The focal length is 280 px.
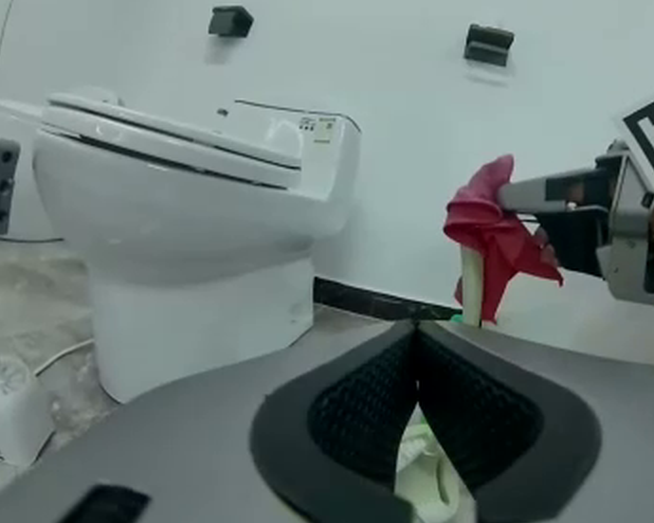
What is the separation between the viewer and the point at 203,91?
1142 mm

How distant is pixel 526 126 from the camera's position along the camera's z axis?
742 millimetres

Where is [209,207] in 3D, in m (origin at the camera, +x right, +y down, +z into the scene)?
(-0.152, -0.063, 0.370)

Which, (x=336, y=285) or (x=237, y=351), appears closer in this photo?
(x=237, y=351)

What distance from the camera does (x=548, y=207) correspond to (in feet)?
0.605

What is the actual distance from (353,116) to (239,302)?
734 millimetres

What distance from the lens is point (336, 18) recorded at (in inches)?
35.17

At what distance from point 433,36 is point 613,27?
0.819 metres

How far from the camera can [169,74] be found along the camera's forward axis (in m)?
1.198

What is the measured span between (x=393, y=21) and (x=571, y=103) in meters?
0.771

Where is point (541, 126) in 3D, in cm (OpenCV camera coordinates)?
(73.2, -45.1, 72.2)

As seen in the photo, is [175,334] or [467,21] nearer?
[175,334]

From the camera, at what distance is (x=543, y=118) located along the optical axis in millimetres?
714

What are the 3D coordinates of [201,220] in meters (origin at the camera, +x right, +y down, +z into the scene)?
(-0.163, -0.047, 0.376)

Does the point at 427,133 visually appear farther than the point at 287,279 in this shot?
Yes

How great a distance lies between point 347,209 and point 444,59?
0.667 meters

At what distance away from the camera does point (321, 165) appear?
2.213 ft

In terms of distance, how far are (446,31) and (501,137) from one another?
0.474 metres

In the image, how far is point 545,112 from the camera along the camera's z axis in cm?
70.7

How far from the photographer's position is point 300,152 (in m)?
0.697

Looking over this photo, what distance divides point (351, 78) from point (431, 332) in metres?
1.071
